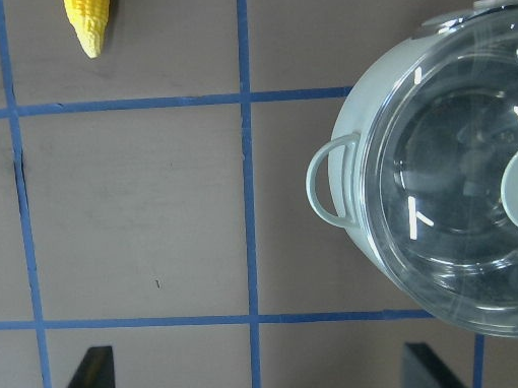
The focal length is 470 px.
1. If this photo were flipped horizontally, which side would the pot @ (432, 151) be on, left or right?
left
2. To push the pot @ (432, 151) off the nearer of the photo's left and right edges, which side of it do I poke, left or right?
left
